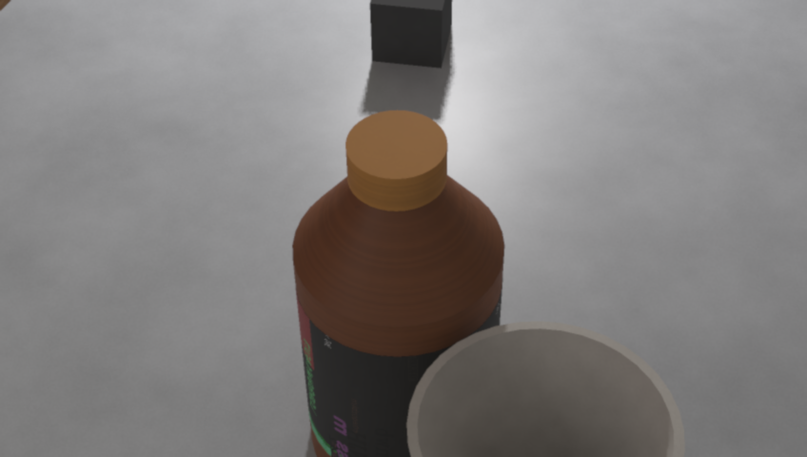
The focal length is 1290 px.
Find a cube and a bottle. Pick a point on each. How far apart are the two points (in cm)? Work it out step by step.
Cube: pixel (410, 31), depth: about 61.3 cm
Bottle: pixel (388, 282), depth: about 38.3 cm
Offset in the image plane: about 11.0 cm
Depth offset = 61.3 - 38.3 = 23.0 cm
Total distance = sqrt(offset in the image plane^2 + depth offset^2) = sqrt(11.0^2 + 23.0^2) = 25.5 cm
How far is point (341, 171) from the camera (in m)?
0.576
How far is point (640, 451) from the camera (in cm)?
39.4
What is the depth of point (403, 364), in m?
0.398
